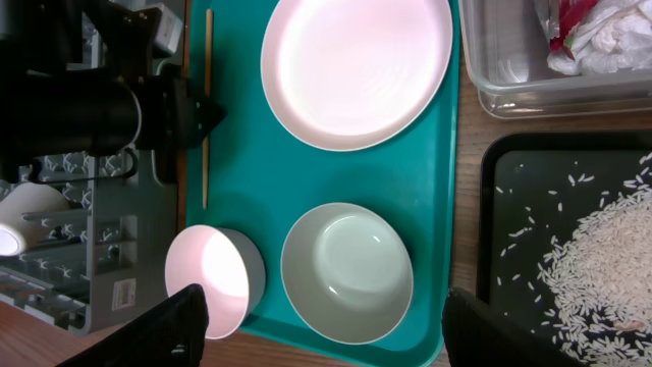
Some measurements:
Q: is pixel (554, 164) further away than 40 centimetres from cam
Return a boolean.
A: false
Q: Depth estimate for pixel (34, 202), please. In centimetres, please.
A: The depth is 45.2 centimetres.
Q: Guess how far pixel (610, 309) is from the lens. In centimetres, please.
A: Looks like 23.6 centimetres.
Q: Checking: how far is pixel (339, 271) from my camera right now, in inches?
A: I'd estimate 12.8 inches.
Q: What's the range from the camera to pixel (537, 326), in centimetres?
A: About 25.7 centimetres from the camera.
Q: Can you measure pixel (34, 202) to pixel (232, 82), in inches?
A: About 13.1 inches.
